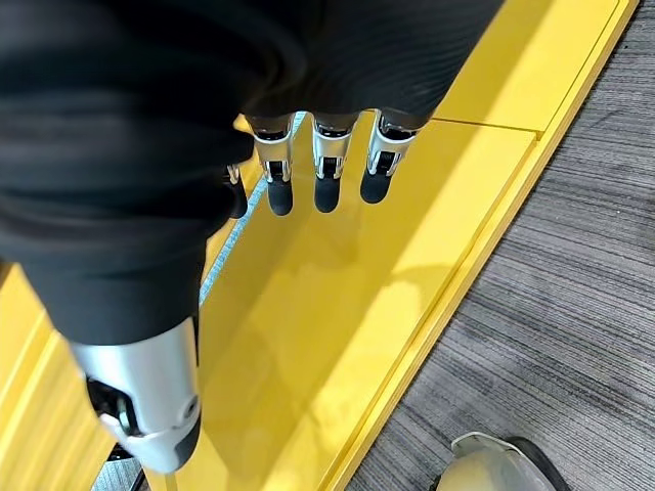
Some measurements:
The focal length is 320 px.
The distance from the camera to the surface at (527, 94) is 402 mm.
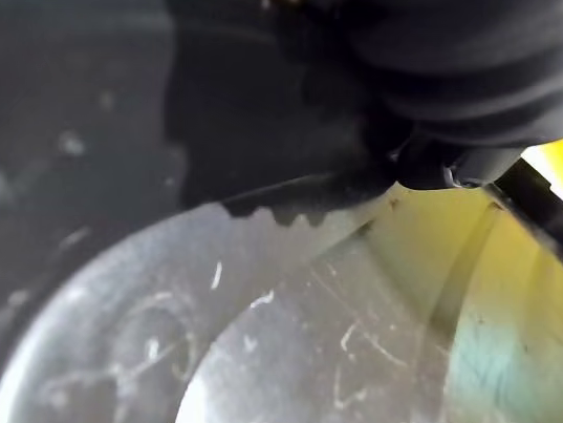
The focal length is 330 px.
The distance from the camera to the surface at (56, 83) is 64 mm.
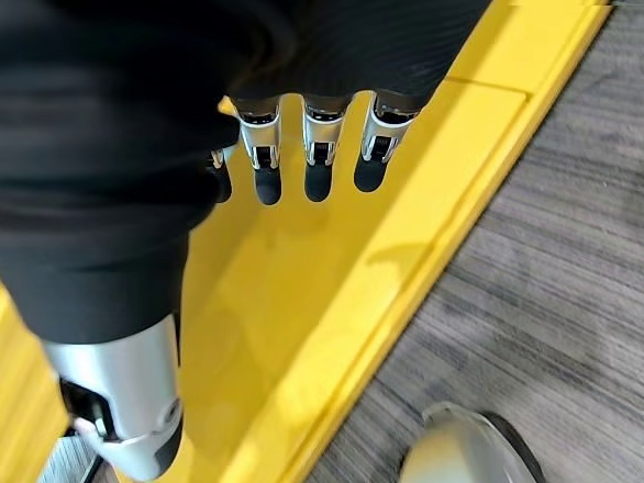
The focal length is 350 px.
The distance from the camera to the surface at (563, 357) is 415 mm.
